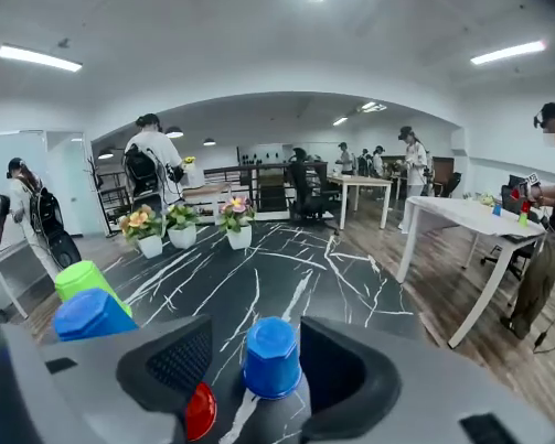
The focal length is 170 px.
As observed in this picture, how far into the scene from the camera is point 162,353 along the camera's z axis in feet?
0.17

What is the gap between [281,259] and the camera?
407 millimetres

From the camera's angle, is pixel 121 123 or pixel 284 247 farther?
pixel 121 123

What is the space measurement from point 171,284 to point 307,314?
287mm

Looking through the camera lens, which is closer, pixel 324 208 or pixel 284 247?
pixel 284 247

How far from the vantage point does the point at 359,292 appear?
0.938 feet

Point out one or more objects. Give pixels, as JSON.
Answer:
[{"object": "small upside-down blue plastic cup", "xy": [271, 358]}, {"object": "partly hidden red cup", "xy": [196, 410]}]

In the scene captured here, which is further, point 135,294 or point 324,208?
point 324,208

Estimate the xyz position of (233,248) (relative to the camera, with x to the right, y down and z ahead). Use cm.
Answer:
(-12.6, 7.6, 46.3)

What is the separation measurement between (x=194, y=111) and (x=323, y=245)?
13.972ft

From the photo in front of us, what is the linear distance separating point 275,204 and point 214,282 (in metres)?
3.00

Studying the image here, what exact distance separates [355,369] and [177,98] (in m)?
3.15

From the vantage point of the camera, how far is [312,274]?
1.135 feet

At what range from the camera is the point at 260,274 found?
34.8 centimetres

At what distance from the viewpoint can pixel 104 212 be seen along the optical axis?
2.37m

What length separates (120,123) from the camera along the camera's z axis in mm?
1946

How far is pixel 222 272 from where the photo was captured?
35.6cm

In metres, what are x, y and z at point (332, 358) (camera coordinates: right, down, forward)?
(0.031, 0.071, 0.071)
